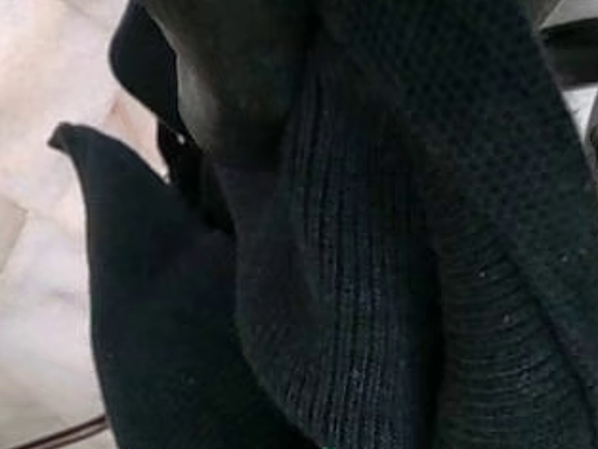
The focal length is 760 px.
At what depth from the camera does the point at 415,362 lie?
0.213ft

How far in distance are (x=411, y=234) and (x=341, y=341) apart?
11 mm

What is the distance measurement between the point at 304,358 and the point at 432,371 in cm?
1.1

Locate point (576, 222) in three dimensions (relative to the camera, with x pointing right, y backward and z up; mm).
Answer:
(21, -57, 0)

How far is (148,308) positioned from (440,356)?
0.06 m

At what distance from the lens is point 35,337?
102.4cm

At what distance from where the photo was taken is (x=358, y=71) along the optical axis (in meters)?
0.06

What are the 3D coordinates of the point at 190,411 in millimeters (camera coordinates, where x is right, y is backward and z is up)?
(-14, -97, -24)

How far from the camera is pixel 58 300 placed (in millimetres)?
991

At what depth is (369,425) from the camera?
0.221ft

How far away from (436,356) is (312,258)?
1.3 cm

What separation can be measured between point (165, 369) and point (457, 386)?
0.05m

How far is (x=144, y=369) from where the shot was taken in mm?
109

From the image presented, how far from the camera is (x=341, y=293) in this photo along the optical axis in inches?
2.55

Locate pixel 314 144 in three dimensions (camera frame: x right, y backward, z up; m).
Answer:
(0.001, -0.066, 0.007)

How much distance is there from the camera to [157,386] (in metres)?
0.10

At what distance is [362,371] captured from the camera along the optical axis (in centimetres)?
6.6
